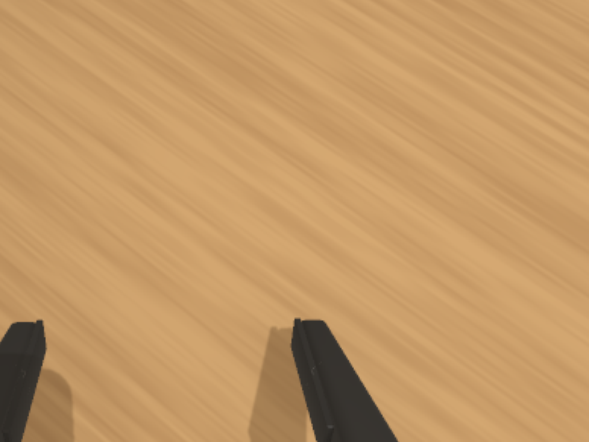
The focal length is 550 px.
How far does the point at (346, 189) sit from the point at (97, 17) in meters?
0.092m

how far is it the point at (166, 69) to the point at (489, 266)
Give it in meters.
0.105m

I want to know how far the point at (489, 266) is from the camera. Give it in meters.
0.159m

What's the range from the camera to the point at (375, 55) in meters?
0.165m

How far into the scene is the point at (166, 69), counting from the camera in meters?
0.158m

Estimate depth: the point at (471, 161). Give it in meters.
0.163m

